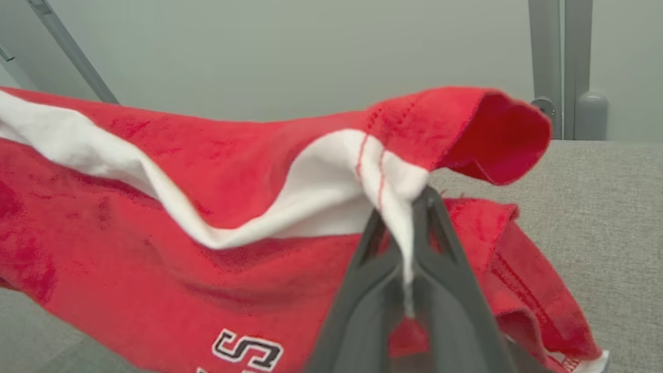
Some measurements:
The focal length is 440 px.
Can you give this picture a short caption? Gripper holding a red and white garment
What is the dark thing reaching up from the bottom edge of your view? It is the gripper, with its dark fingers at the fabric.
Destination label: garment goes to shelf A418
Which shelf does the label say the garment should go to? Shelf A418
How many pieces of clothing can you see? I can see one piece of clothing.
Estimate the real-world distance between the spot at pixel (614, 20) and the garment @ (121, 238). 55.4 cm.
